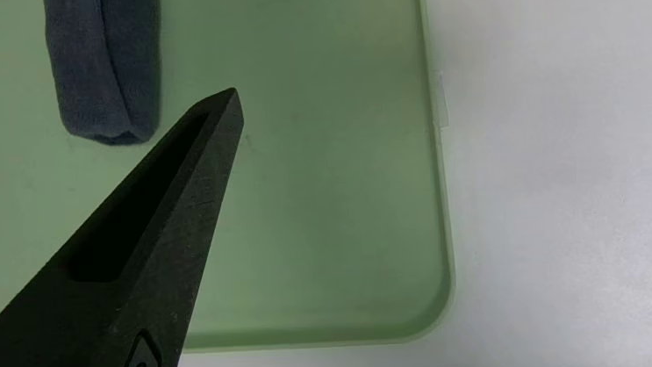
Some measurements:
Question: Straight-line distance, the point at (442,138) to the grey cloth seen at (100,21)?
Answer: approx 18.4 centimetres

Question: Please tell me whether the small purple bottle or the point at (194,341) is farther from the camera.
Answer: I don't see the small purple bottle anywhere in the frame.

